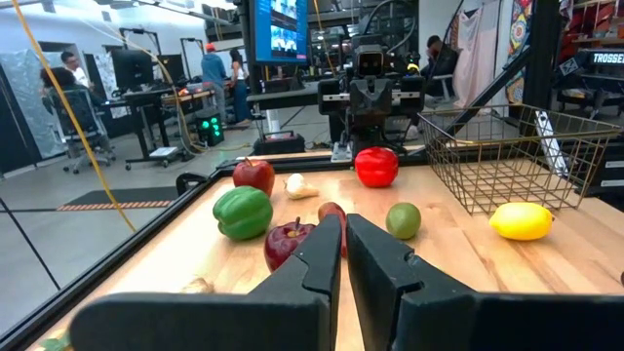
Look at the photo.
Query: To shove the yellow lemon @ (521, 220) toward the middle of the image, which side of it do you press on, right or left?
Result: Right
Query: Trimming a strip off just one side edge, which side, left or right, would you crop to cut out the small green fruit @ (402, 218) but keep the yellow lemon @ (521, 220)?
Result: Left
